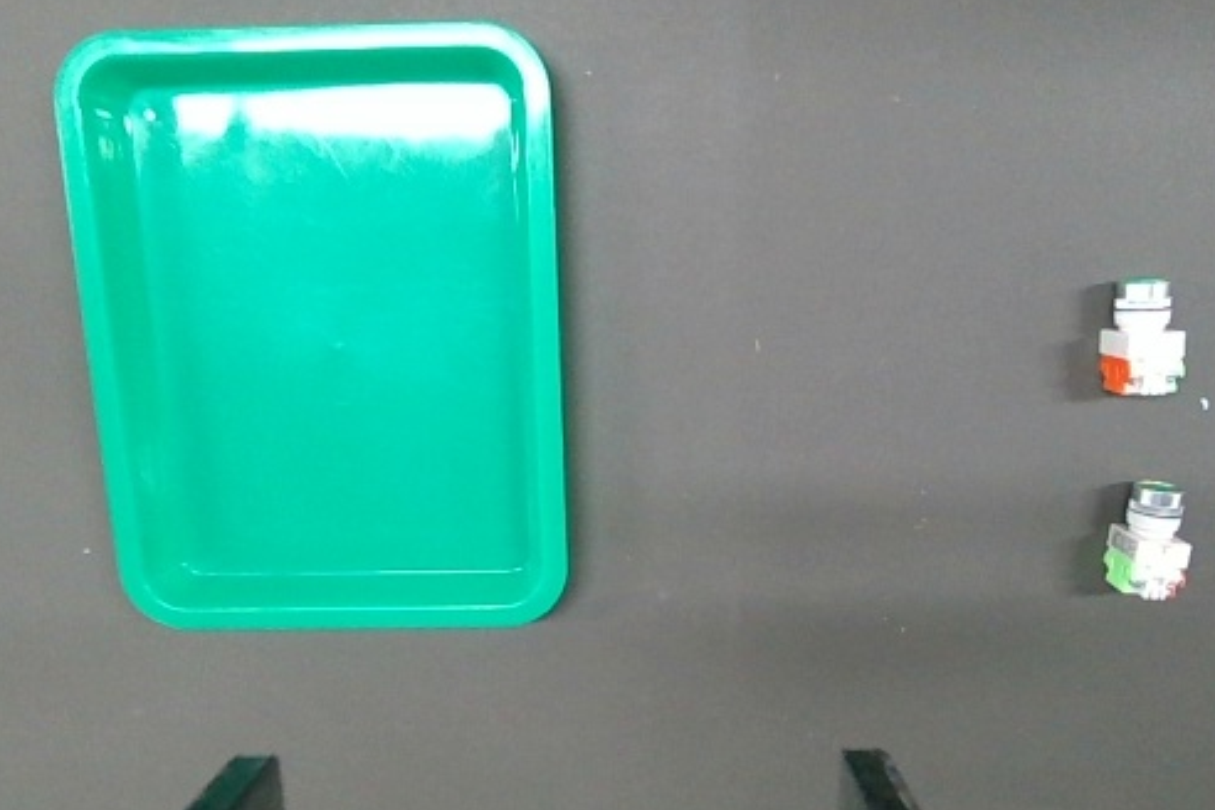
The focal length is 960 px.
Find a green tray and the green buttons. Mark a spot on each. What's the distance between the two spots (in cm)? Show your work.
Green tray: at (319, 344), depth ≈ 55.4 cm
Green buttons: at (1144, 339), depth ≈ 51.2 cm
Gap in the image plane ≈ 45.7 cm
Depth gap = 55.4 − 51.2 = 4.2 cm
Distance = √(gap in the image plane² + depth gap²) = √(45.7² + 4.2²) = 45.9 cm
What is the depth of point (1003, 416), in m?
0.56
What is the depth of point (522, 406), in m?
0.56
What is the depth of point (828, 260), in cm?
53.9
